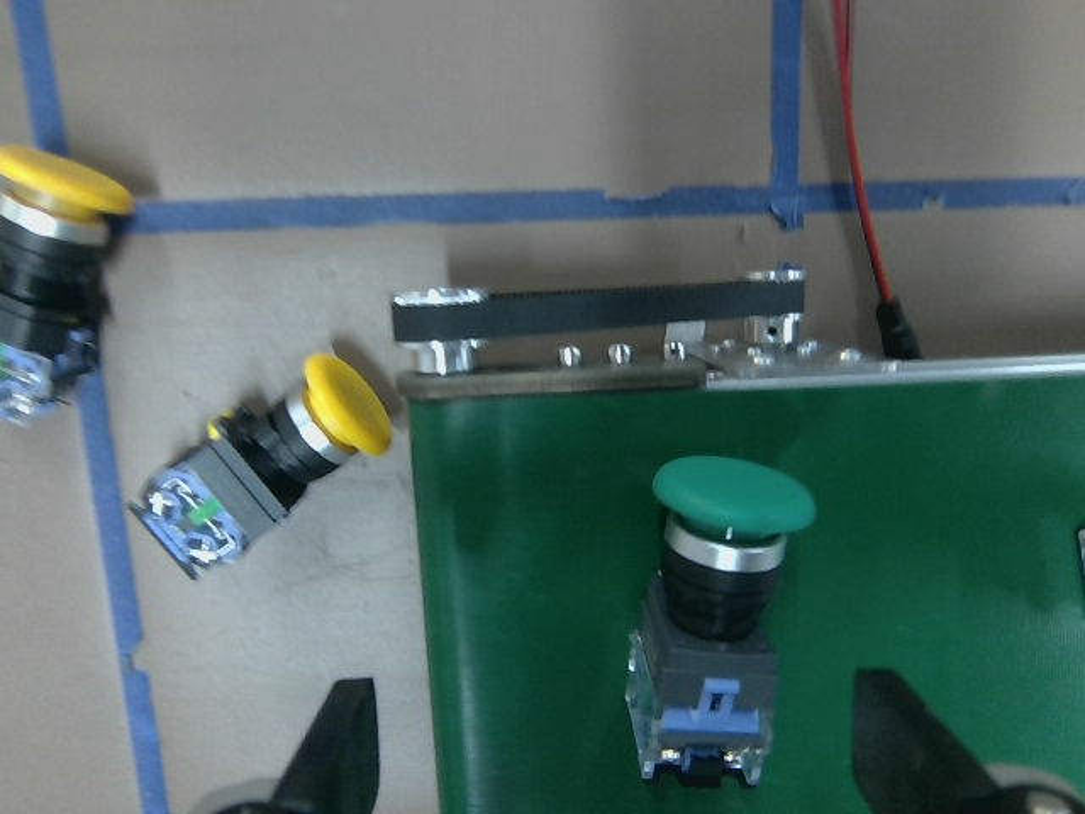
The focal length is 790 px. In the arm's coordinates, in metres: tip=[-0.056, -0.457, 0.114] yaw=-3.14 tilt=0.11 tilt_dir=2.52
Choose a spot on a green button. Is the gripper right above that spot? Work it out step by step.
Green button: pixel (717, 492)
Where the gripper would land: (576, 584)
Gap right in the image: about 0.034 m
Gap up in the image: about 0.030 m
Image right, in the arm's axes = (cos(yaw), sin(yaw)) = (cos(-3.14), sin(-3.14)) = (-1.000, -0.002)
Image up, in the arm's axes = (-sin(yaw), cos(yaw)) = (0.002, -1.000)
Move = gap right * image right + gap up * image up = 0.034 * (-1.000, -0.002) + 0.030 * (0.002, -1.000) = (-0.034, -0.030) m
Goal = tip + move = (-0.056, -0.457) + (-0.034, -0.030) = (-0.090, -0.487) m
Length of the move = sqrt((-0.034)^2 + (-0.030)^2) = 0.045 m
Lined up (within 0.02 m)? 0.045 >= 0.02, so no
